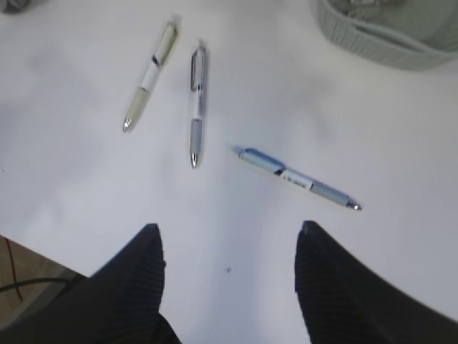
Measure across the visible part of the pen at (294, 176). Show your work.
Physical span: about 14.1 cm
Edge pixels: (239, 149), (361, 209)
Span in pixels = sqrt((361 - 239)^2 + (209 - 149)^2) = 136 px
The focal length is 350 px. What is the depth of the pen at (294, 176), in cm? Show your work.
Depth = focal length * physical span / span in pixels = 350 * 14.1 / 136 = 36.3 cm
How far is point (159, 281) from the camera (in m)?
0.112
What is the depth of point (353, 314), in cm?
7.2
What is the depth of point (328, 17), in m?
0.320
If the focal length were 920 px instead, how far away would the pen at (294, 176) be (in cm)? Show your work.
Depth = focal length * physical span / span in pixels = 920 * 14.1 / 136 = 95.4 cm
